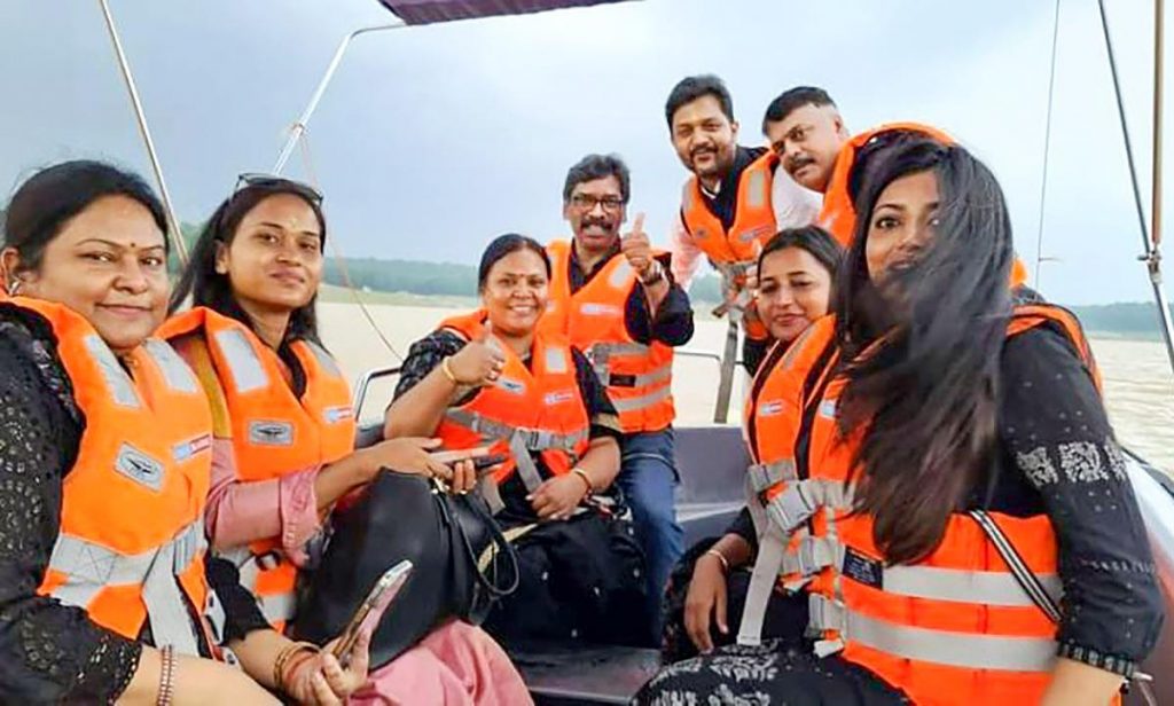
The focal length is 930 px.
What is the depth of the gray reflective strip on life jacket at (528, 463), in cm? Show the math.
Opposite edges: (512, 434), (537, 489)
Actual span ≈ 14.5 cm
Span in the image = sqrt((537 - 512)^2 + (489 - 434)^2) = 60 px
Depth = focal length * actual span / span in the image = 930 * 14.5 / 60 = 224.8 cm
